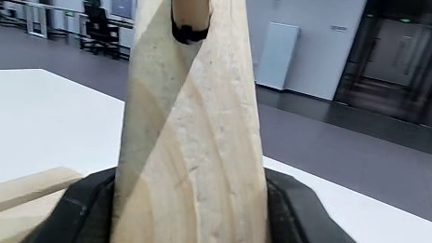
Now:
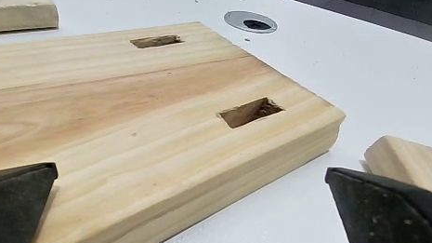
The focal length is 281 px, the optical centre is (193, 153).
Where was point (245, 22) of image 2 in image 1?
hidden
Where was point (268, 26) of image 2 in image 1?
hidden
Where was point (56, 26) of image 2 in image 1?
hidden
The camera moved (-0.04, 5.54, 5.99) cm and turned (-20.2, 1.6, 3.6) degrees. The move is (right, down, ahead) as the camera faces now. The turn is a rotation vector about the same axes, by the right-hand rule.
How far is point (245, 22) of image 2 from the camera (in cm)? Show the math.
Same point in image 1: hidden, so can't triangulate
Depth by eye ≈ 30.0 cm
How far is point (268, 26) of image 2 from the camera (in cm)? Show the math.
Same point in image 1: hidden, so can't triangulate
Depth by eye ≈ 30.0 cm
